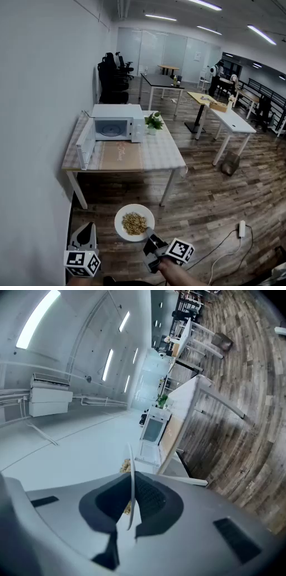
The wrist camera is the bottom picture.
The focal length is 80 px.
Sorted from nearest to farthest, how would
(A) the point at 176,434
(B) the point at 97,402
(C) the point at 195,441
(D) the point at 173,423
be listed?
(A) the point at 176,434 < (D) the point at 173,423 < (C) the point at 195,441 < (B) the point at 97,402

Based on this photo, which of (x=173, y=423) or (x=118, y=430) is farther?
(x=118, y=430)

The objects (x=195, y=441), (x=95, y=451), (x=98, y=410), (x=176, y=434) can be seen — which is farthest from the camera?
(x=98, y=410)

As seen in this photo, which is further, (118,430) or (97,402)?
(97,402)

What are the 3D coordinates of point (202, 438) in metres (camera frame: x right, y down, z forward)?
(0.988, 0.090, 1.286)

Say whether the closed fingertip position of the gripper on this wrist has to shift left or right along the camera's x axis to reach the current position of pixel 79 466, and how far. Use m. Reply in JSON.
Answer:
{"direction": "left", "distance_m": 0.621}

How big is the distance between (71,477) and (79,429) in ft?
3.662

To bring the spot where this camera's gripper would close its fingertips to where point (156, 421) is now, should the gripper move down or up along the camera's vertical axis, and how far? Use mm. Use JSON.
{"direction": "up", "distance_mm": 177}

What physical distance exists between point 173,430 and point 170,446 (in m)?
0.159

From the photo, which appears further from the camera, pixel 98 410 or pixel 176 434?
pixel 98 410

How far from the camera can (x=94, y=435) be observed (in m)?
1.353

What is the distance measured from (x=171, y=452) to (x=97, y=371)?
165.62 inches

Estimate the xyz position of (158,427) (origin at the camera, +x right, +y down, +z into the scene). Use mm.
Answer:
(176, -69, 997)

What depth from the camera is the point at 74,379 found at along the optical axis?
1.925 metres

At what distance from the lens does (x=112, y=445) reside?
1.301m

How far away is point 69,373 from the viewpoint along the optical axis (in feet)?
4.053

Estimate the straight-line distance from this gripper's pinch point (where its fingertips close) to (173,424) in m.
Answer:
0.747

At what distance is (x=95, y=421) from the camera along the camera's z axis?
6.694 ft

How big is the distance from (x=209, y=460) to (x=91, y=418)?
276.1 cm

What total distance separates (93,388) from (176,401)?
3.776 metres

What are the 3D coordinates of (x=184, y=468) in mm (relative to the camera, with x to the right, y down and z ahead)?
(719, 602, 1332)

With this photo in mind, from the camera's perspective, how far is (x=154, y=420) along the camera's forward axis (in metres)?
0.966

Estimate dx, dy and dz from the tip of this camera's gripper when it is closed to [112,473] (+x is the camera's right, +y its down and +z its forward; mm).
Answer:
(-294, 371, 680)

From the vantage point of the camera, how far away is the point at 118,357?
12.725 feet

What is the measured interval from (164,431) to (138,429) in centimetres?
164.3

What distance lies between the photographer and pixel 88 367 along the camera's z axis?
7.409ft

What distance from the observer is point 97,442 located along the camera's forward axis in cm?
121.4
